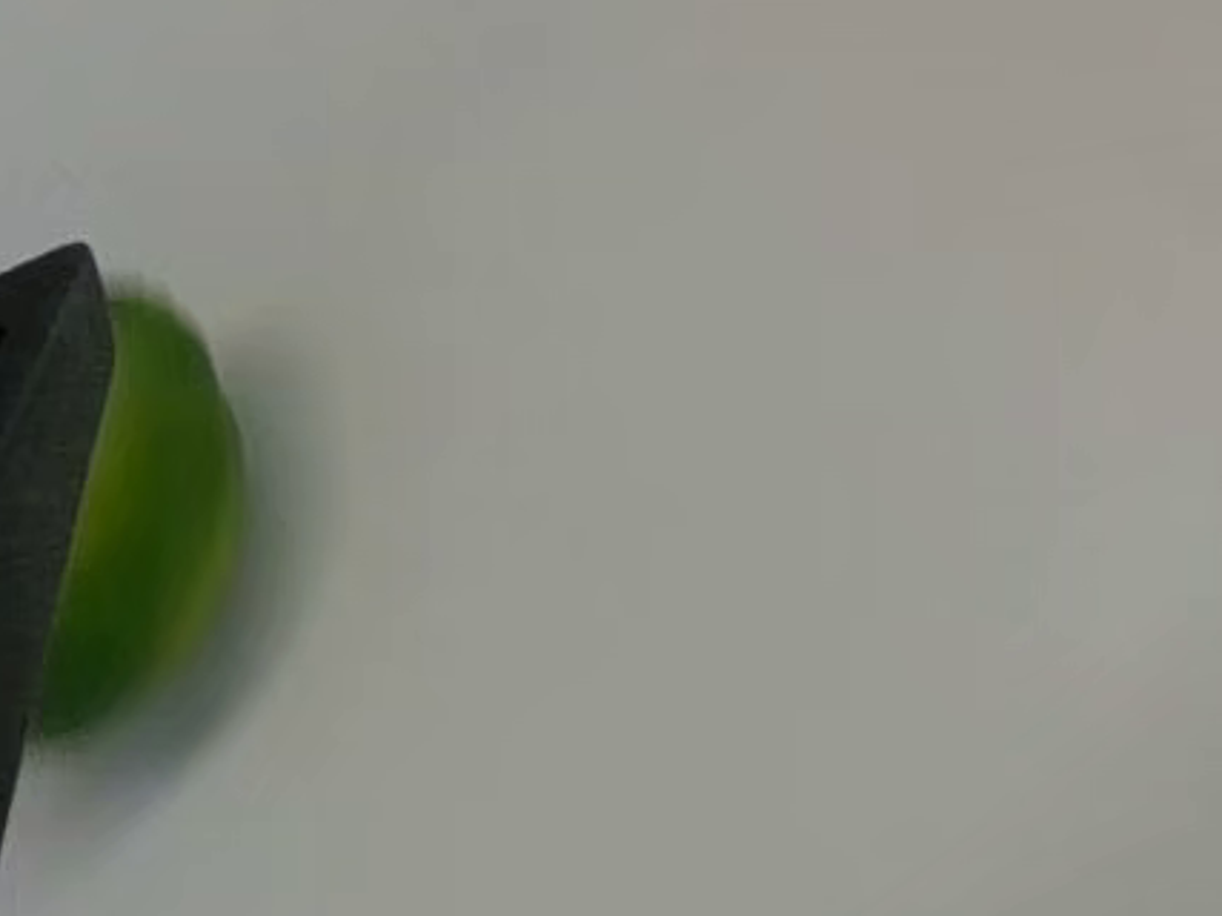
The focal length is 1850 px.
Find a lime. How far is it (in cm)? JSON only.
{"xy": [161, 499], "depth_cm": 31.9}
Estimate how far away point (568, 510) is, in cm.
33.2
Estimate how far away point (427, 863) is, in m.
0.327
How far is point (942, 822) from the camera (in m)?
0.292
